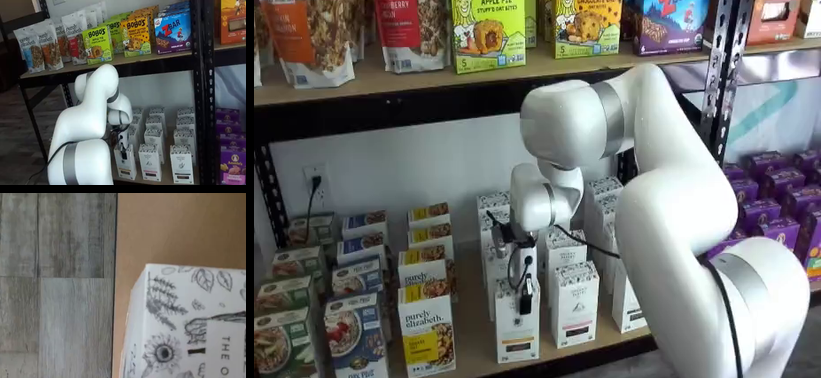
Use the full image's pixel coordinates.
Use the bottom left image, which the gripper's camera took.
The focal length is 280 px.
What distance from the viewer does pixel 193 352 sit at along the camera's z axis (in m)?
0.108

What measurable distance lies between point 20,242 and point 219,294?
1.038 ft

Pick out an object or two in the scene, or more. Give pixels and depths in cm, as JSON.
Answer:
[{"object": "wooden board", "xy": [179, 225], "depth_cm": 30.0}]

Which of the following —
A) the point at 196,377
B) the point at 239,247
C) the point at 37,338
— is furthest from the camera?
the point at 37,338

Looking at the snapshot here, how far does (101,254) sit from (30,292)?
10.4 centimetres

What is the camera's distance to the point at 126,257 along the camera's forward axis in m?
0.298

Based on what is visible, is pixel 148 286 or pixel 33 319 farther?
pixel 33 319

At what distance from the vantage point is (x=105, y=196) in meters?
0.378

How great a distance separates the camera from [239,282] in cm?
11.1

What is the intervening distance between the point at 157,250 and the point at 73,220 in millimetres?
136

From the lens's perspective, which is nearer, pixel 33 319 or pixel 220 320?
pixel 220 320

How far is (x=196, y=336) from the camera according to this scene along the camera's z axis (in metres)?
0.109

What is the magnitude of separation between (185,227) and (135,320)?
18.0 cm

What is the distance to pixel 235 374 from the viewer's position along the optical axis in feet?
0.347

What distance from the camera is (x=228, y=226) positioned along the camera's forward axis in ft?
0.986

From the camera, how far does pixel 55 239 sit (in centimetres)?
37.2

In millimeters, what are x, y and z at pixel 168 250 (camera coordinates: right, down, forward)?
(48, -36, 298)

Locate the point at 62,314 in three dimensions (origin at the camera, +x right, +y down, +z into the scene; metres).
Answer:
(-0.079, 0.038, 0.364)
